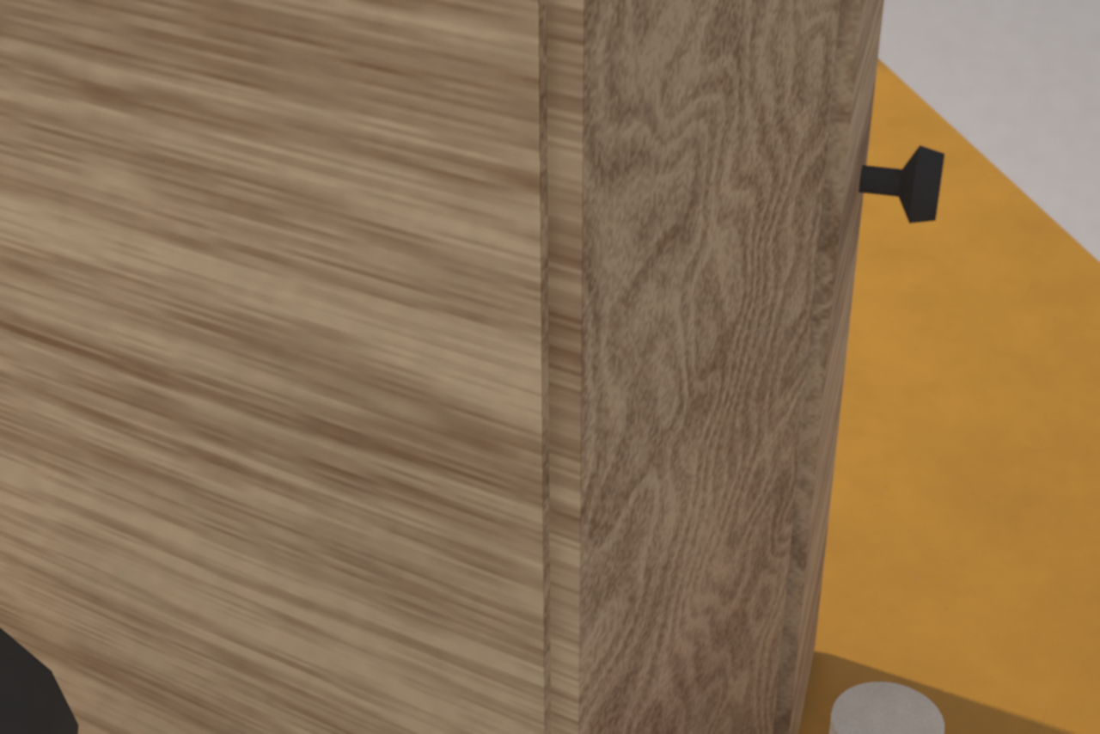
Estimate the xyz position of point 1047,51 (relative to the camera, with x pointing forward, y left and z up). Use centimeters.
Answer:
(371.4, -110.3, 70.0)

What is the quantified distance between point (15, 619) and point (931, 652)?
15.84 inches

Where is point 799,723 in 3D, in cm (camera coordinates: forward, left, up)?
(70.9, -10.6, -15.1)

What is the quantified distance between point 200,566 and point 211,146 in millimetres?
144

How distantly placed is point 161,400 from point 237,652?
0.088 meters

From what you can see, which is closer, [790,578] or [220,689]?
[220,689]

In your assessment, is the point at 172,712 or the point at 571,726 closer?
the point at 571,726

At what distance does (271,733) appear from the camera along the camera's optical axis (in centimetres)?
51.9

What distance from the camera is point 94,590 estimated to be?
531 millimetres

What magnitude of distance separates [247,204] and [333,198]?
28 millimetres

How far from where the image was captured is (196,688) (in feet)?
1.732

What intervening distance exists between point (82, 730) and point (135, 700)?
0.040 m

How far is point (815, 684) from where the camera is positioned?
0.737 metres

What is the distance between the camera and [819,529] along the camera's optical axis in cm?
65.1

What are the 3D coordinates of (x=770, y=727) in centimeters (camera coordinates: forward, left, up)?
(62.8, -8.3, -13.5)

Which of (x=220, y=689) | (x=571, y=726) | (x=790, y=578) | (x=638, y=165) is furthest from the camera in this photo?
(x=790, y=578)

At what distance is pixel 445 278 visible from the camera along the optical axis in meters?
0.391

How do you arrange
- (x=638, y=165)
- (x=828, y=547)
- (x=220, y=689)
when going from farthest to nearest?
(x=828, y=547), (x=220, y=689), (x=638, y=165)

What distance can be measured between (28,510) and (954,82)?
327.6cm

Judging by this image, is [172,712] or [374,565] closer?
[374,565]

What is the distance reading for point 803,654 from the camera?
0.665 m

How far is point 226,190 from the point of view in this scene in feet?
1.358

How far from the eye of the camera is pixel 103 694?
21.97 inches
